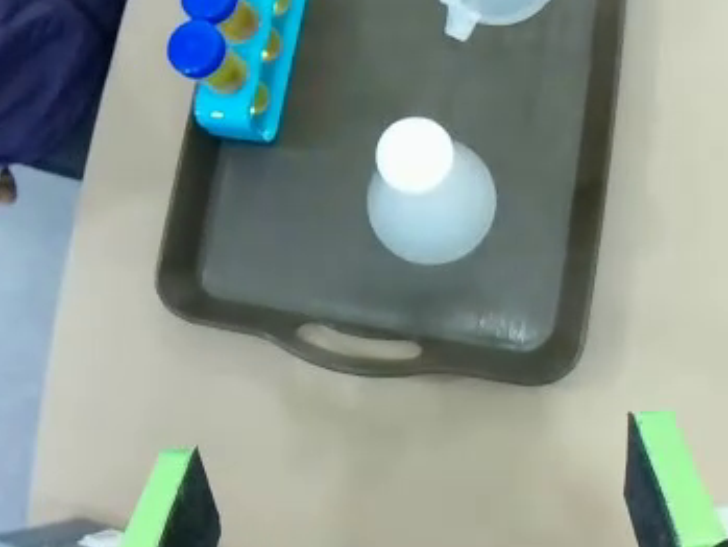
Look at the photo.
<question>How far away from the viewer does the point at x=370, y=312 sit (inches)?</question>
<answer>approx. 19.9 inches</answer>
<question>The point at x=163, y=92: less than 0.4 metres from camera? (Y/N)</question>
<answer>N</answer>
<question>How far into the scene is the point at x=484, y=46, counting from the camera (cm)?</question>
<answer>approx. 51.1 centimetres</answer>
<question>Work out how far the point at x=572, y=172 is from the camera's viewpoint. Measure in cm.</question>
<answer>approx. 49.4 centimetres</answer>
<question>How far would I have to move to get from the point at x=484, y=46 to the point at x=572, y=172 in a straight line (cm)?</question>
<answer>approx. 10.8 centimetres</answer>
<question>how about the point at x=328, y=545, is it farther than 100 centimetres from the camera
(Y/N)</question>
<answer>N</answer>
